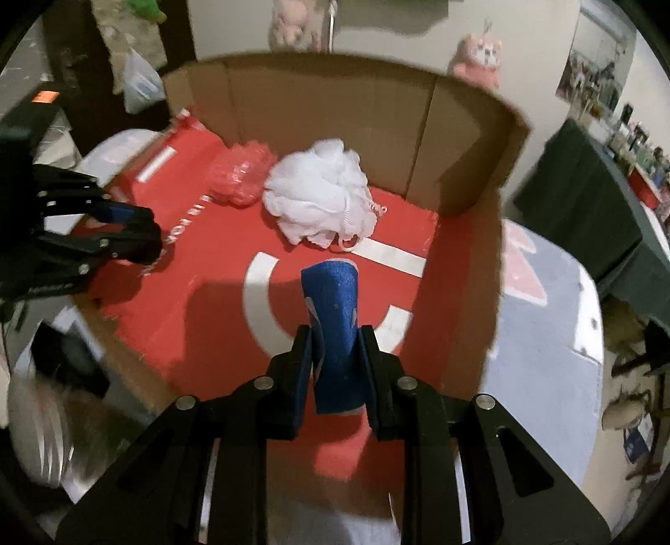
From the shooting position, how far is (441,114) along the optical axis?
16.7 centimetres

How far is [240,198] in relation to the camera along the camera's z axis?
228 millimetres

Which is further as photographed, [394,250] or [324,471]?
[394,250]

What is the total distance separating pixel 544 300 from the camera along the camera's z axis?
199 millimetres

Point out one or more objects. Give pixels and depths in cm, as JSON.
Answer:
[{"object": "blue sponge", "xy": [335, 318], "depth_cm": 11.5}, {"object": "table", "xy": [544, 335], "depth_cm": 18.0}]

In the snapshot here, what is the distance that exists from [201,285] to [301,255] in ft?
0.301

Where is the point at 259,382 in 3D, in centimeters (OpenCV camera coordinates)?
(-2.4, 3.8, 7.7)

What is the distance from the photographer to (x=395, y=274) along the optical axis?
0.214m

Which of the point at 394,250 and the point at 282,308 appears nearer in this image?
the point at 282,308

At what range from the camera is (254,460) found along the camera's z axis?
48mm

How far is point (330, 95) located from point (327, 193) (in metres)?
0.100

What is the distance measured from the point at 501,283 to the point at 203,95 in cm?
35.2

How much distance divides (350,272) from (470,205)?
16.8cm

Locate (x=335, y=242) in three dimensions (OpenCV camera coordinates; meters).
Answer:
(0.002, -0.022, 0.227)

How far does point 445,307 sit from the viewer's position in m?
0.181

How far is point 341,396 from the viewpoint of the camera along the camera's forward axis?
0.345ft

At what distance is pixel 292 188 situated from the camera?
0.187 meters

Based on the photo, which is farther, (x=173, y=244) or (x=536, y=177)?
(x=536, y=177)
